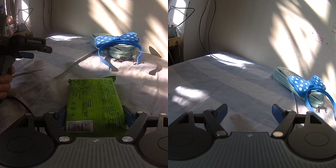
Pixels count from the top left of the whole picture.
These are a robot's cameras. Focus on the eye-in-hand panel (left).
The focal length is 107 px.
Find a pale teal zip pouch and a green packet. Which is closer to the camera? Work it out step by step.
Pale teal zip pouch: at (119, 52), depth ≈ 30.0 cm
Green packet: at (94, 100), depth ≈ 13.1 cm
Comparison: 13.1 < 30.0
Answer: green packet
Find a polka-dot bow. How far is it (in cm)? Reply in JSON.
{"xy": [116, 39], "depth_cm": 33.5}
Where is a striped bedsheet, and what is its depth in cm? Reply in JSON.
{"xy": [139, 81], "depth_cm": 22.6}
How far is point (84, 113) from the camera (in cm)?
11.6
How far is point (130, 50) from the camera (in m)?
0.304
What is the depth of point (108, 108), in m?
0.121
